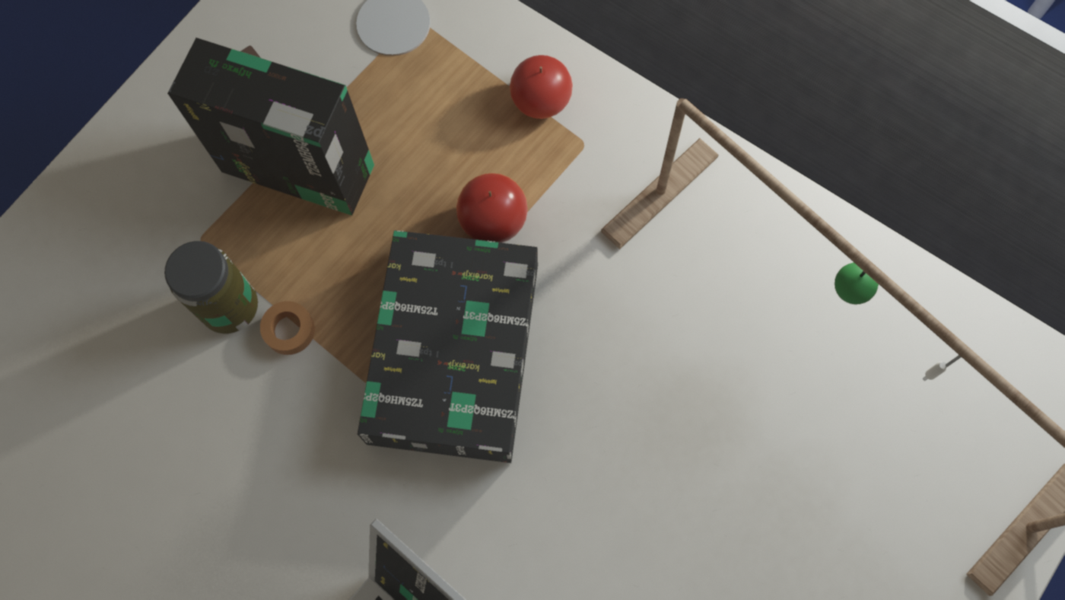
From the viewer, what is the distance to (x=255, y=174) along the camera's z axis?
47.46 inches

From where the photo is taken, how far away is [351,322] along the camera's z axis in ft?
3.887

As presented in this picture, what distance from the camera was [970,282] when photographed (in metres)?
1.189

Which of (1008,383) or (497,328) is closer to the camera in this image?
(1008,383)

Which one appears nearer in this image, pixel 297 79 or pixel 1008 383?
pixel 1008 383

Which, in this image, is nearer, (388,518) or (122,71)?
(388,518)

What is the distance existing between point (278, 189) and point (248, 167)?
50 mm

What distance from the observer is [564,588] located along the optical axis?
43.15 inches

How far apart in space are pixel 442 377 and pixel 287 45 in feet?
1.550

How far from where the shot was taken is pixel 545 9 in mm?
1674

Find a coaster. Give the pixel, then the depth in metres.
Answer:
(393, 25), 1.293 metres

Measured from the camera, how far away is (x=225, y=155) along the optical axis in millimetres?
1181

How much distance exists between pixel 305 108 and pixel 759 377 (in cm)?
54.8

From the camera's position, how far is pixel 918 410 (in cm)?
114.7

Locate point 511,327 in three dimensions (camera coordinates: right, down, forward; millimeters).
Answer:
(-22, 29, 1116)

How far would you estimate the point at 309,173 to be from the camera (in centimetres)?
114.0

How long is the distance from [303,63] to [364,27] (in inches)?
3.37

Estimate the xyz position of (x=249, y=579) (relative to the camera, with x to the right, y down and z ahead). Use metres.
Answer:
(-0.288, 0.285, 1.103)
